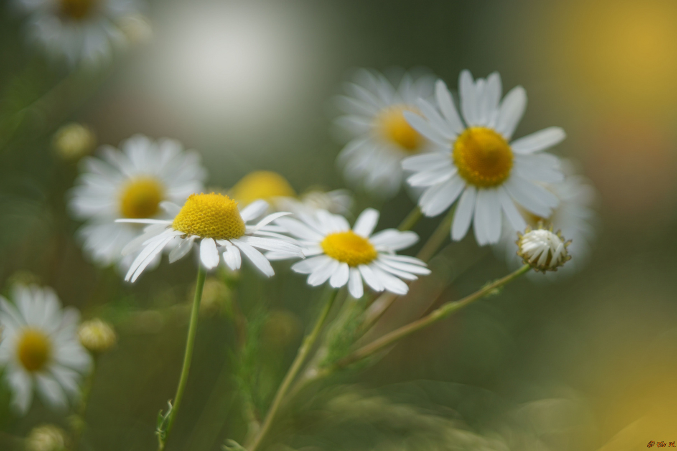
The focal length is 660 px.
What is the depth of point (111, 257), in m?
0.123
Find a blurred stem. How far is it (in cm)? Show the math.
Location: (427, 320)
Opposite edges: (334, 367), (530, 267)
Span in pixels = √((530 − 334)² + (367 − 267)²) = 220 px
True span ≈ 3.1 cm
Depth = focal length × true span ÷ span in pixels = 660 × 3.1 ÷ 220 = 9.3 cm
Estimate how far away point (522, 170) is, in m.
0.105
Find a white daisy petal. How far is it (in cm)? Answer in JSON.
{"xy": [538, 140], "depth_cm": 10.7}
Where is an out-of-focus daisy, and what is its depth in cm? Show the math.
Location: (213, 234)
Opposite edges: (117, 221), (292, 240)
Span in pixels = √((292 − 117)² + (240 − 221)²) = 176 px
True span ≈ 2.4 cm
Depth = focal length × true span ÷ span in pixels = 660 × 2.4 ÷ 176 = 9.0 cm
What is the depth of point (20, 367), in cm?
11.2
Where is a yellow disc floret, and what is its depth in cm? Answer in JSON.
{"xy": [210, 217], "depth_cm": 8.9}
